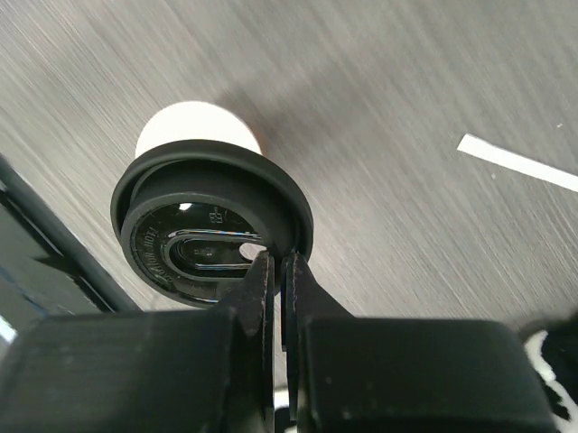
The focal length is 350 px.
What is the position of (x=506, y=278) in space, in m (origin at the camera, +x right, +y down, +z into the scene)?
(0.209, 0.060, 0.339)

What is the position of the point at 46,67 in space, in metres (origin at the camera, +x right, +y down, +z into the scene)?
(-0.223, -0.136, 0.320)

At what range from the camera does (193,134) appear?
0.766ft

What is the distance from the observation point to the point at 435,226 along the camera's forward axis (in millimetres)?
331

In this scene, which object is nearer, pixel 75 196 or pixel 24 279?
pixel 75 196

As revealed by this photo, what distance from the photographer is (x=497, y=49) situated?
11.13 inches

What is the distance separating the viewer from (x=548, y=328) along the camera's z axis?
1.149ft

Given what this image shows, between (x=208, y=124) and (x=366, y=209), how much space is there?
17.0 centimetres

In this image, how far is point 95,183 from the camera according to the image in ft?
1.148

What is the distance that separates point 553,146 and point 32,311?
0.557 m

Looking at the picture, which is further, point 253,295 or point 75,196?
point 75,196

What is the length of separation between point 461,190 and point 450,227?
0.118 feet

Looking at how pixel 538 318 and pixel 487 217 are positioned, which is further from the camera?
pixel 538 318

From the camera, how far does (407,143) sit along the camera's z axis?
31.1cm

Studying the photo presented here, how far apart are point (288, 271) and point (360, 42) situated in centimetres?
24.2

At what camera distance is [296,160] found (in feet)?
1.065

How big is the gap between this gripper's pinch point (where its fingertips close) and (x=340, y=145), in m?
0.192

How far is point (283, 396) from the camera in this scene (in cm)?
38.6

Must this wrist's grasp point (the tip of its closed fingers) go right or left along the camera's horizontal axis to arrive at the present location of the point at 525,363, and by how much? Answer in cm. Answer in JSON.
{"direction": "right", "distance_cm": 2.4}

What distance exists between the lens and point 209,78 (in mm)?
310

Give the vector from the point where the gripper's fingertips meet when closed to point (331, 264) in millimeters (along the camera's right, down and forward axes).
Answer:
(44, 30, 203)

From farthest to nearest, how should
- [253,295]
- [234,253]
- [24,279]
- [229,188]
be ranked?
[24,279]
[234,253]
[229,188]
[253,295]

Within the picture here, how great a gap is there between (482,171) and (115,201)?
298 millimetres

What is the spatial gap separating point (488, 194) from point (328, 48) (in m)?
0.192

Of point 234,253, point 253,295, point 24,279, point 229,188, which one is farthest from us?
point 24,279

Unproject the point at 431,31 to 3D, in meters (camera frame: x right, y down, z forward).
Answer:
(0.114, -0.150, 0.283)

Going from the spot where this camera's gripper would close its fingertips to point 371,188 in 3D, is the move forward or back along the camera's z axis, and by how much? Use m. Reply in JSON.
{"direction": "forward", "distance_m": 0.177}
